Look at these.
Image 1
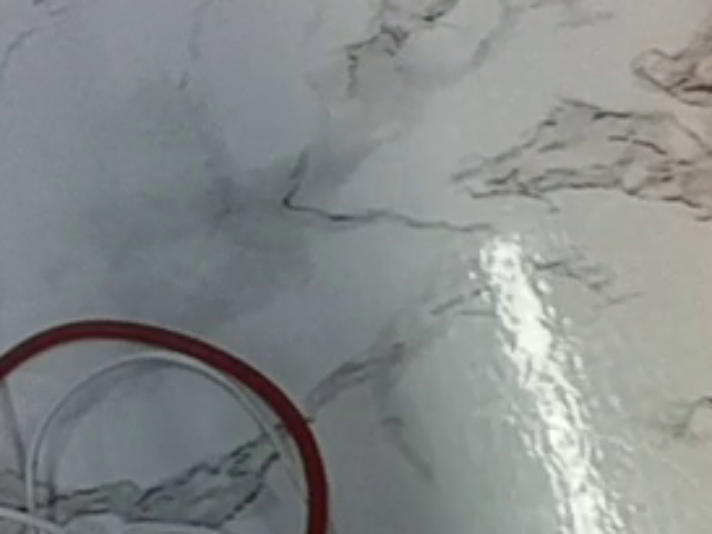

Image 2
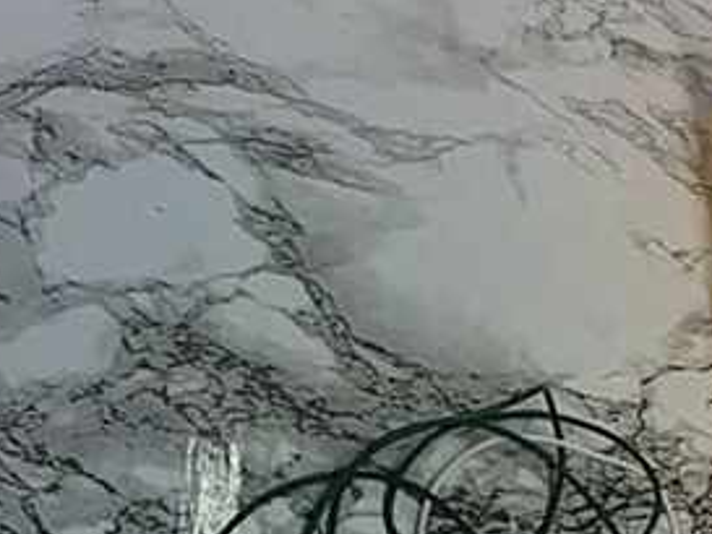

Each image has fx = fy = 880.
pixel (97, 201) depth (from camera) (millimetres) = 220
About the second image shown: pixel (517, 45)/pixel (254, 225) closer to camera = pixel (254, 225)
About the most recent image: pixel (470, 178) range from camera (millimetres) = 268
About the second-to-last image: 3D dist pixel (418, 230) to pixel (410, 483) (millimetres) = 45
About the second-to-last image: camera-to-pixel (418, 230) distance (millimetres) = 160
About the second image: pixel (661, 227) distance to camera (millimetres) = 289
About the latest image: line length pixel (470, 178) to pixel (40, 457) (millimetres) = 151
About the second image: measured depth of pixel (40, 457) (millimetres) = 184
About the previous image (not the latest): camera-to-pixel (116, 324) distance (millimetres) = 163
